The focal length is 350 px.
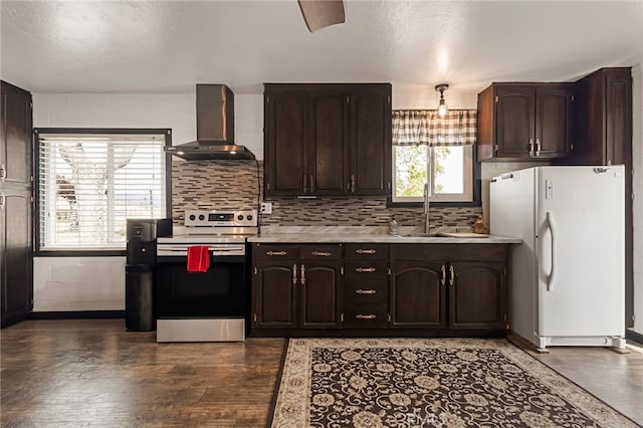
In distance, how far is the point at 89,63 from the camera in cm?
300

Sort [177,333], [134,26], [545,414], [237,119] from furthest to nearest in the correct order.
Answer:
[237,119], [177,333], [134,26], [545,414]

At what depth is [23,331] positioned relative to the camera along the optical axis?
336 centimetres

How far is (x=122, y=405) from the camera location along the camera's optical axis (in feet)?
6.75

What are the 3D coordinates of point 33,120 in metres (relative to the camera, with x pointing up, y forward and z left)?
(1.01, 3.76, 3.10)

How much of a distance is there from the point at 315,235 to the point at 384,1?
216 centimetres

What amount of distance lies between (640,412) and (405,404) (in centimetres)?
131

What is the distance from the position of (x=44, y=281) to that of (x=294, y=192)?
2.88 m

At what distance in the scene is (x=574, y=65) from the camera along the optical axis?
3078 mm

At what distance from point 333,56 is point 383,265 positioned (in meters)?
1.84

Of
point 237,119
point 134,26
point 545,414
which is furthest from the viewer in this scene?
point 237,119

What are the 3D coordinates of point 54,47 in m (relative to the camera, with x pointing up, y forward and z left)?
(1.29, 2.70, 2.06)

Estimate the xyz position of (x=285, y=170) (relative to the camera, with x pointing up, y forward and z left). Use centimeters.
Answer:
(44, 348, 36)

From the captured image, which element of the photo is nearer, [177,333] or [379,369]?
[379,369]

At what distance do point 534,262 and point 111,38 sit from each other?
3706mm

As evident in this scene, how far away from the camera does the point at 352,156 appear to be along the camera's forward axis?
136 inches

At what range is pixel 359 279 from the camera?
3.15 meters

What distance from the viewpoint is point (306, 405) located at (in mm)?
2029

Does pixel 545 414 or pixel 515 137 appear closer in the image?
pixel 545 414

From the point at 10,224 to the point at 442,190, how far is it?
4.44 meters

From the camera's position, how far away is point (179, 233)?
376 centimetres

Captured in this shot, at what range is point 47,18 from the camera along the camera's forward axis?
2.29 metres

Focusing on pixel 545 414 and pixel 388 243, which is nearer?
pixel 545 414
